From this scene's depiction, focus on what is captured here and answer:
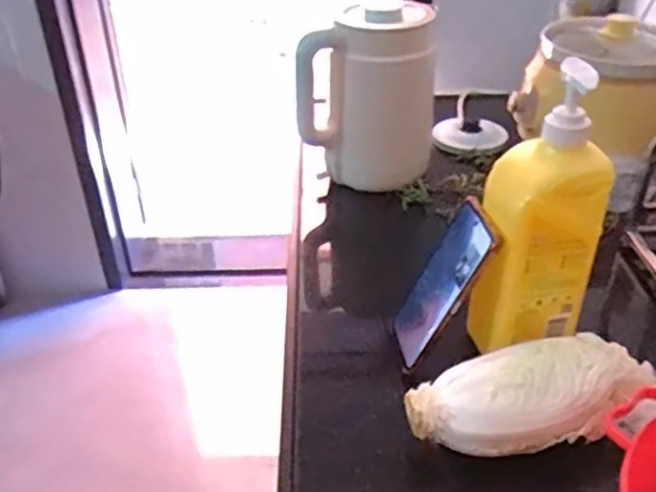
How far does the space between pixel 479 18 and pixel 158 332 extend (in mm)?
1245

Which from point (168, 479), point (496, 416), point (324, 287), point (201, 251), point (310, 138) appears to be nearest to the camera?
point (496, 416)

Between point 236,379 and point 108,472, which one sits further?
point 236,379

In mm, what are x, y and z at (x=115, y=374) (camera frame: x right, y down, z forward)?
(-574, 347, 1820)

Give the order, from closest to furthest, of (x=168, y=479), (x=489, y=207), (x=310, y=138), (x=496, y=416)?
1. (x=496, y=416)
2. (x=489, y=207)
3. (x=310, y=138)
4. (x=168, y=479)

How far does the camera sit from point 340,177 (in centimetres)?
93.0

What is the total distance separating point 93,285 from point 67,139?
0.519m

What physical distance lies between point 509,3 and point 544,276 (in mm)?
1227

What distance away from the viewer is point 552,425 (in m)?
0.514

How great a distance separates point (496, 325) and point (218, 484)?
1.098 metres

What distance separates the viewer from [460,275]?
590 mm

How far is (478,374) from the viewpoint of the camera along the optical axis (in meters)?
0.542

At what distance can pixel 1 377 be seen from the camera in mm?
1801

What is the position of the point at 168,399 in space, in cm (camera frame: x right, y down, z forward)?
(-41.5, 39.8, 174.9)

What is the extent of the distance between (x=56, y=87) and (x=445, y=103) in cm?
116.8

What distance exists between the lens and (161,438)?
1.661 meters

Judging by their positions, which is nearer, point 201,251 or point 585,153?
point 585,153

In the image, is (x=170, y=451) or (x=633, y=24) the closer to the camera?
(x=633, y=24)

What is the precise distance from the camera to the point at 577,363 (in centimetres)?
52.8

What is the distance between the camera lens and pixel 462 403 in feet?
1.725

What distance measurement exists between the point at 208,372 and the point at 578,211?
173.0cm

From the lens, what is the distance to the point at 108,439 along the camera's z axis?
1.674 metres

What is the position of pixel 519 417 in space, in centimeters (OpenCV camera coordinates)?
(14.7, 13.1, 51.6)
